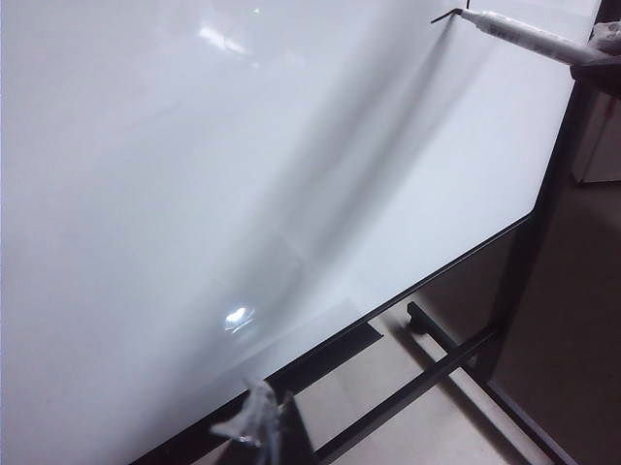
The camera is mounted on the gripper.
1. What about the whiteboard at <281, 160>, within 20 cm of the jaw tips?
no
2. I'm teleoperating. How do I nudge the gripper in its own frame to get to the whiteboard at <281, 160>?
2.3 cm left; 3.9 cm down; 26.9 cm forward
